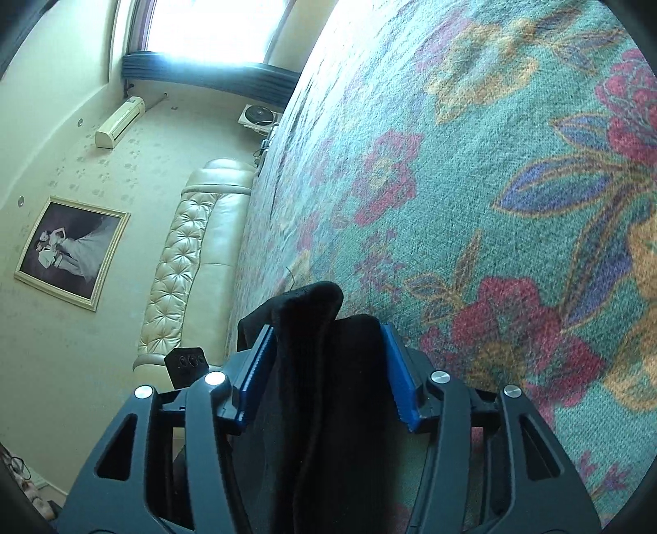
> What's the depth of the point at (258, 118) in this frame?
8 feet
> Check which of the point at (194, 259) and the point at (246, 138) is farther from the camera.
the point at (246, 138)
> Report the depth value at the point at (184, 203).
6 feet
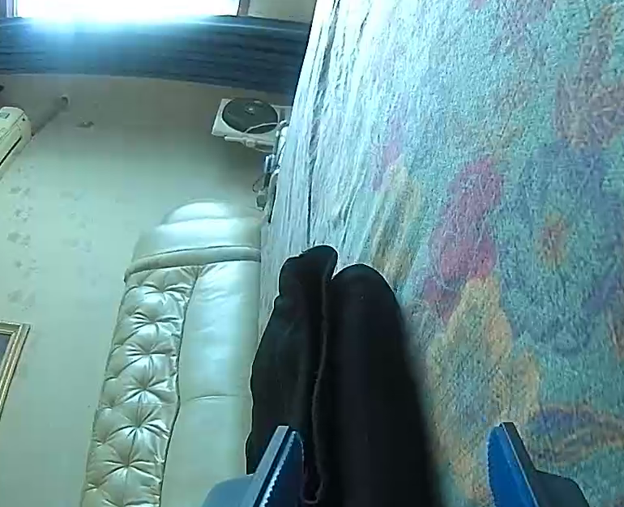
> Check which of the point at (1, 338) and the point at (442, 475) is farther from the camera.
the point at (1, 338)
> Report the depth value at the point at (396, 108).
1 foot
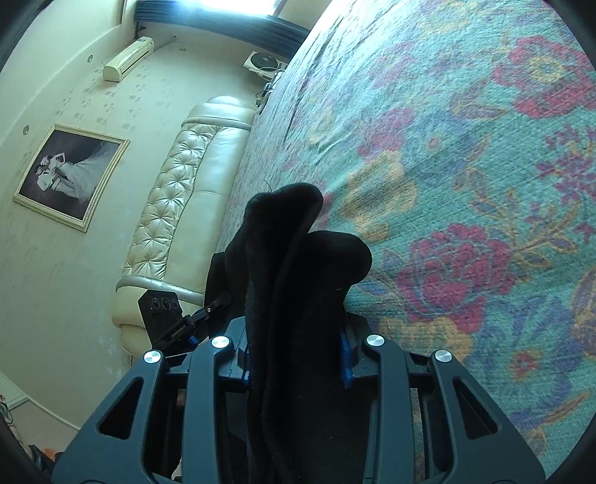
> Check which of the point at (241, 369) and the point at (412, 326) is farther from the camera.
the point at (412, 326)
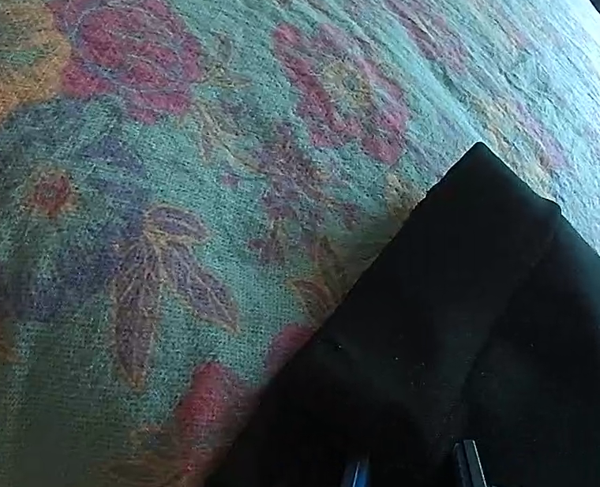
> Check which of the point at (147, 210) and the point at (524, 54) is farther from the camera.
the point at (524, 54)
